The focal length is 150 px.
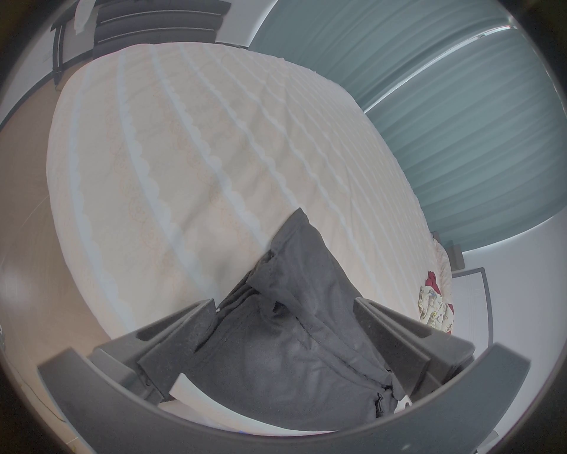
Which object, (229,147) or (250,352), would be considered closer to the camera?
(250,352)

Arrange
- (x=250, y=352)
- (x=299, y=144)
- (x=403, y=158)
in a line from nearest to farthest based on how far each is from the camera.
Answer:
(x=250, y=352) < (x=299, y=144) < (x=403, y=158)

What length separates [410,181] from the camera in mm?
1164

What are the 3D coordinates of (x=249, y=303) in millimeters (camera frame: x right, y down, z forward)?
(-32, 74, 137)

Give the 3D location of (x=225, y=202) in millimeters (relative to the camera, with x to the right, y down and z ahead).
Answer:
(-64, -28, 165)

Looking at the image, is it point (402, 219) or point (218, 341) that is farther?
point (402, 219)

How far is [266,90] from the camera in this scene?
0.287 metres

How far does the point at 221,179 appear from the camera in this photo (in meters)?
0.170

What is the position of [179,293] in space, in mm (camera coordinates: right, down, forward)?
(-91, 58, 114)

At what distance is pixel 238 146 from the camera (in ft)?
0.647

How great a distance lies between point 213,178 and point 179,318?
0.148 metres

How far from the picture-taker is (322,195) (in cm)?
26.5

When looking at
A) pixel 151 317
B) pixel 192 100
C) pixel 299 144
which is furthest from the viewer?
pixel 299 144

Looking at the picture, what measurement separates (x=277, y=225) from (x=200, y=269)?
0.104 metres

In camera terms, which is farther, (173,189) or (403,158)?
(403,158)

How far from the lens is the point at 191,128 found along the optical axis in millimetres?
164

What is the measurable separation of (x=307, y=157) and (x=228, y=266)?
0.780 feet

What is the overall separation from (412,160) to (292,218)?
1.547 m

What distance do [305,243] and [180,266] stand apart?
144 millimetres

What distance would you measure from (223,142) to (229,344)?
9.28 inches

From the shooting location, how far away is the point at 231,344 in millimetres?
115

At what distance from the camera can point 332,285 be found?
7.86 inches

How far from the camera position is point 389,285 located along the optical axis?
0.325 metres
